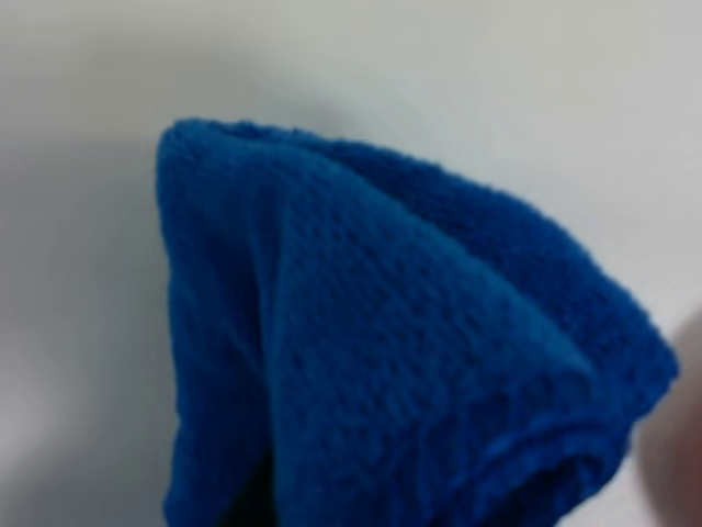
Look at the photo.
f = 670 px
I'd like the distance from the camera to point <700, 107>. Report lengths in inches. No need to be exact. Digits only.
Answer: 7
